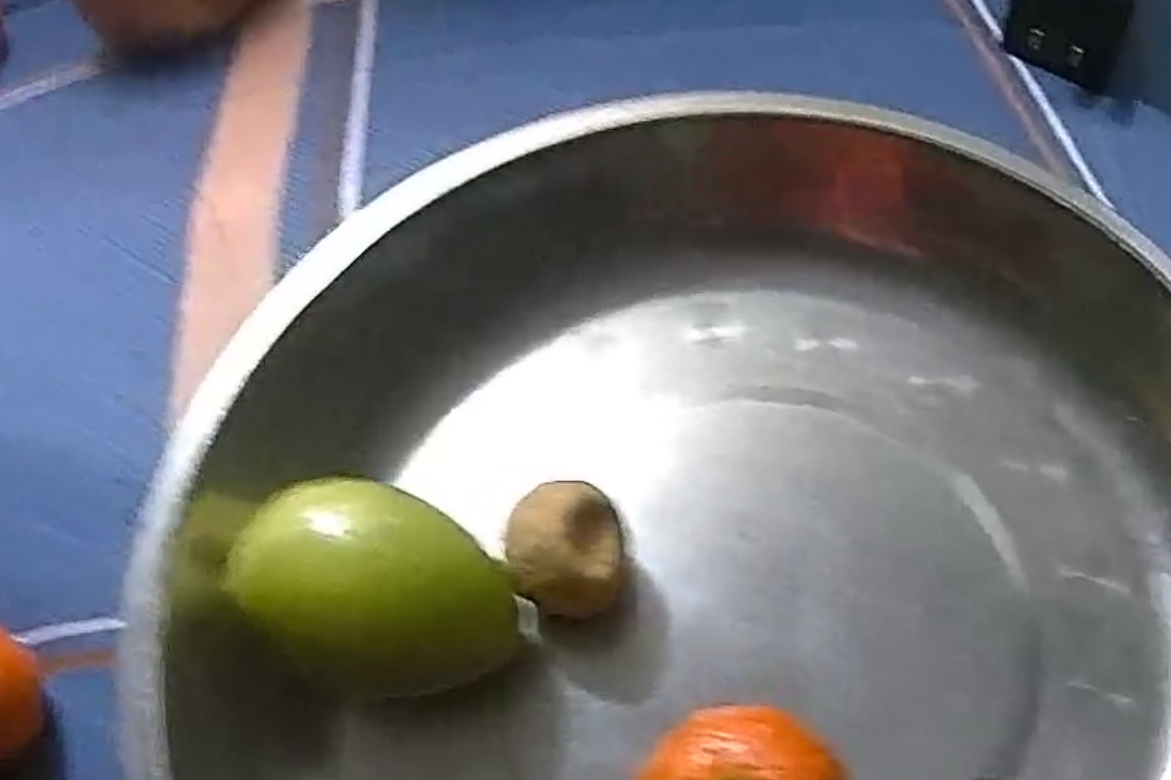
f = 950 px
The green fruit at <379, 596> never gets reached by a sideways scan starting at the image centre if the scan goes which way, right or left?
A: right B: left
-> A: right
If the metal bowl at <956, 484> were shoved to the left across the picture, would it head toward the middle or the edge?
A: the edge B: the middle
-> B: the middle
